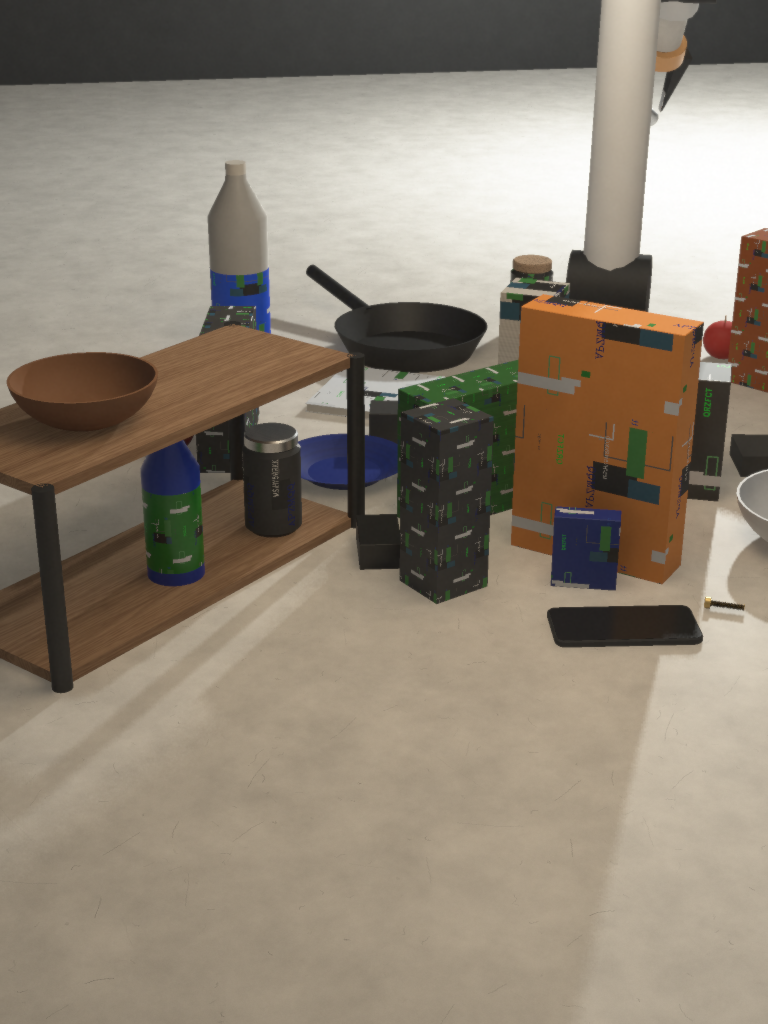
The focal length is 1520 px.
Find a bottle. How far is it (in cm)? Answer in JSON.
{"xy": [239, 246], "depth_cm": 222.3}
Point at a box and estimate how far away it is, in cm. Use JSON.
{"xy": [585, 548], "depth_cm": 166.3}
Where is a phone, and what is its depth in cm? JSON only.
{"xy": [624, 626], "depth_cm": 159.1}
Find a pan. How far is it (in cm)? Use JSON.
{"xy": [404, 331], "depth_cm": 248.4}
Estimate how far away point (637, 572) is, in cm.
170.4
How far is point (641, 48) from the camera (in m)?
2.051
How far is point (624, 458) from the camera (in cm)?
166.0
